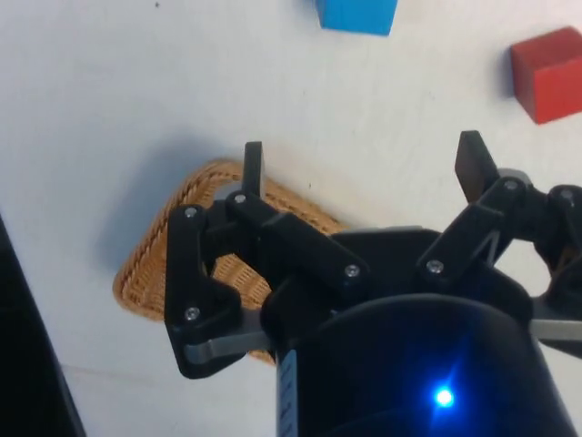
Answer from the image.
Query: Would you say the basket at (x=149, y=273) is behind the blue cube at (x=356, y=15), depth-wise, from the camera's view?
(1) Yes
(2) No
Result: (1)
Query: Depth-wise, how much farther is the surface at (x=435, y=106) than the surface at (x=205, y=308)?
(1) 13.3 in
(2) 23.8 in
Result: (1)
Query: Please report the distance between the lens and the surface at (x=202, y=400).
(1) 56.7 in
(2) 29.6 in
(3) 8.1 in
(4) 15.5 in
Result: (2)
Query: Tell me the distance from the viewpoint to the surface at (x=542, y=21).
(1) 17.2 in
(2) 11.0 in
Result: (1)
